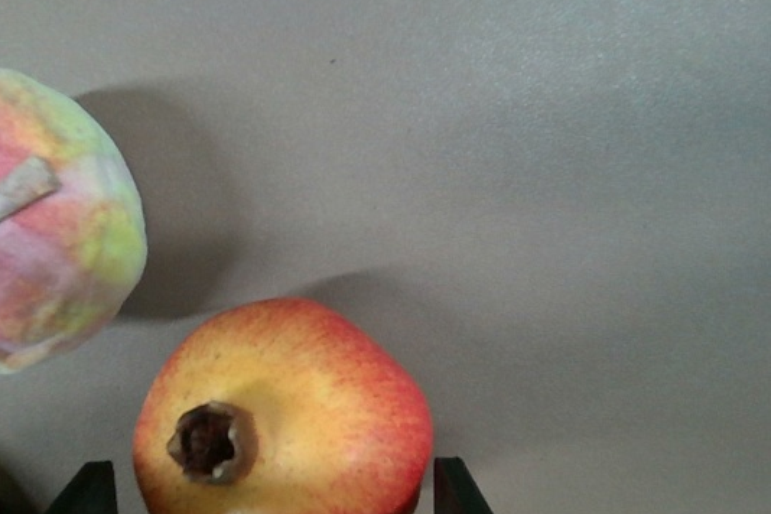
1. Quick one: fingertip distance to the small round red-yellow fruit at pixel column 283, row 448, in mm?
Estimated at 49 millimetres.
